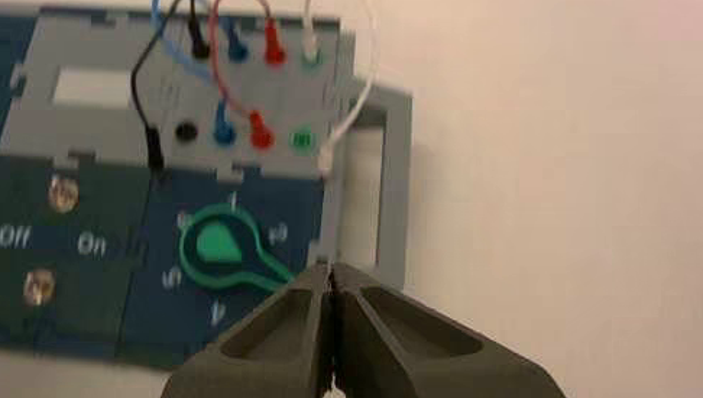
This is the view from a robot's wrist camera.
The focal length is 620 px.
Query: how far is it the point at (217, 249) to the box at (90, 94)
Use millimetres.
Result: Taking depth into account, the point at (217, 249) and the box at (90, 94) are 138 mm apart.
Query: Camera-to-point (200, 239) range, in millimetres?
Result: The distance from the camera to point (200, 239) comes out to 312 mm.
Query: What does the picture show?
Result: A dark gripper points toward a grey and navy task board with coloured plugs and wires, a green dial-like piece and Off/On labels, on a pale surface.
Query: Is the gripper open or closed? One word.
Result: Closed
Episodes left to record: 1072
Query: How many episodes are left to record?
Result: 1072 episodes
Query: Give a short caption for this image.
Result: Gripper over a wired task board
